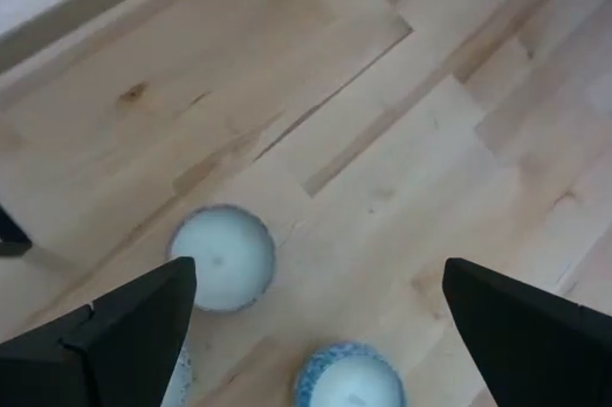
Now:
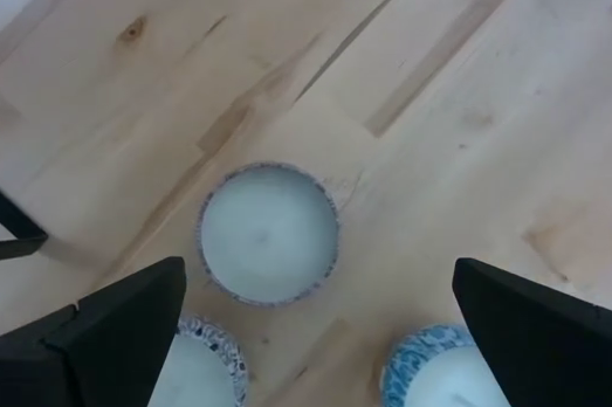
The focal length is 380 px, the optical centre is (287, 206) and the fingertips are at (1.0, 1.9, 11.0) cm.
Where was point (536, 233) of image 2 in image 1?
[420, 280]
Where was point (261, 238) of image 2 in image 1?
[216, 260]
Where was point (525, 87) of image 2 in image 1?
[416, 175]
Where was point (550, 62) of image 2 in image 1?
[434, 160]
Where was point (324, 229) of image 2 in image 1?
[264, 258]
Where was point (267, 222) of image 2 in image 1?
[222, 249]
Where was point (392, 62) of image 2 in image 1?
[327, 143]
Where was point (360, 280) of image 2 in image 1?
[289, 304]
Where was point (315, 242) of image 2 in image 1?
[256, 267]
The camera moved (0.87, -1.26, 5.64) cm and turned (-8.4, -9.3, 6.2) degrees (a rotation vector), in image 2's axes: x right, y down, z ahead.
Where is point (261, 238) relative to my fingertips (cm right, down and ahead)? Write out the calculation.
Same point in image 1: (216, 260)
Lens distortion: small
With the camera's turn undone = (216, 260) rotated by (8.4, 9.3, -6.2) degrees = (282, 207)
Shift in y = 207 - 238 = -31 px
Pixels from centre = 207 - 206 = 1 px
Depth = (focal length · move down - pixels from centre · move ahead) / shift = (380 · (-1.26) - 1 · 5.64) / (-31) = (-478.8 - 5.64) / (-31) = -484.44 / (-31) = 15.6 cm
Right of the camera = (x - centre x) · depth / focal length = (261 - 287) · 15.6 / 380 = -1.1 cm
Down from the camera = (y - centre y) · depth / focal length = (238 - 206) · 15.6 / 380 = 1.3 cm
Offset = (right, down, depth) - fingertips = (-1.1, 1.3, 15.6) - (1.0, 1.9, 11.0) = (-2.1, -0.6, 4.6) cm
Between the fingers? no
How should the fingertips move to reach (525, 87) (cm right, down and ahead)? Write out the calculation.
Same point in image 1: (416, 175)
Lens distortion: small, but there's too little parallax to triangulate reliably
Depth by eye ≈ 20.4 cm
Right of the camera ≈ 13.0 cm
Down from the camera ≈ -6.5 cm
Offset = (right, down, depth) - fingertips = (13.0, -6.5, 20.4) - (1.0, 1.9, 11.0) = (12.0, -8.4, 9.4) cm
Between the fingers? no
